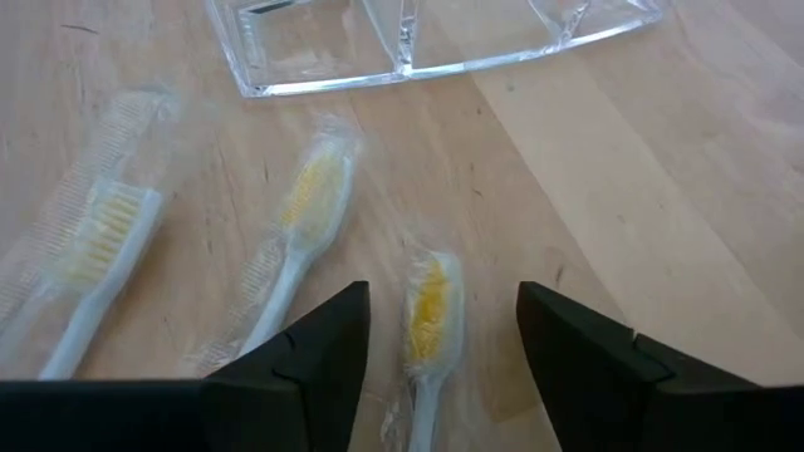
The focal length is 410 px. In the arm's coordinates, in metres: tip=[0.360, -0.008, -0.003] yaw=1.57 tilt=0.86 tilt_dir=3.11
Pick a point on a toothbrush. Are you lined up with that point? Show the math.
Toothbrush: pixel (434, 303)
Going straight down, the gripper lands at: (442, 300)
Error right in the image ≈ -0.002 m
Error up in the image ≈ -0.001 m
Image right, in the arm's axes = (cos(yaw), sin(yaw)) = (cos(1.57), sin(1.57)) = (0.001, 1.000)
Image up, in the arm's axes = (-sin(yaw), cos(yaw)) = (-1.000, 0.001)
Move = error right × image right + error up × image up = -0.002 × (0.001, 1.000) + (-0.001) × (-1.000, 0.001) = (0.001, -0.002) m
Target = tip + move = (0.360, -0.008) + (0.001, -0.002) = (0.361, -0.010) m
Distance to move = √(0.001² + (-0.002)²) = 0.002 m
Lined up (within 0.02 m)? 0.002 < 0.02, so yes
